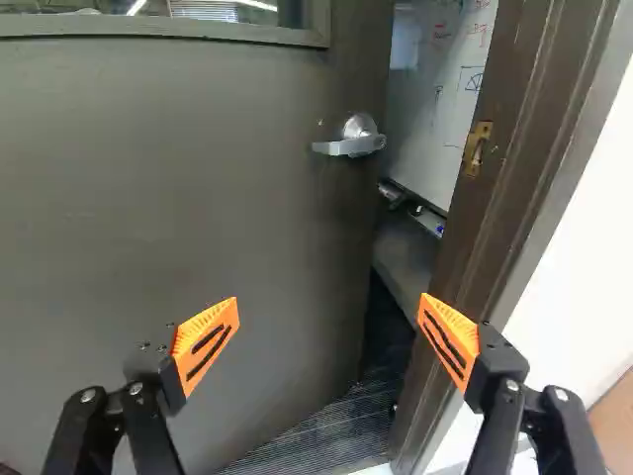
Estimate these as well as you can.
Prompt: Out of the spot at (585, 54) and the spot at (380, 106), which is closer in?
Response: The spot at (585, 54) is nearer the lens.

Prompt: Compute the norm of the vector from the spot at (324, 295) to the spot at (249, 276). Roughly is fine.
Response: That's roughly 25 cm.

Prompt: Please report the distance between the lens and the spot at (249, 276). Roughly is fine.
Response: Estimated at 53 cm.

Prompt: depth of the spot at (168, 430)
Roughly is fine.
Response: The camera is 9 cm from the spot at (168, 430).

Prompt: depth of the spot at (517, 15)
Roughly is fine.
Response: That's 23 cm.

Prompt: If you stretched a string from the spot at (517, 15) straight to the spot at (202, 419), how long would it be? Roughly is fine.
Response: approx 99 cm

Prompt: Calculate the distance from the spot at (380, 106) to the spot at (168, 430). Roughly is fine.
Response: Roughly 59 cm.

Prompt: Where along the depth axis is the spot at (202, 419), counting from the camera? Roughly is fine.
Response: About 65 cm from the camera.

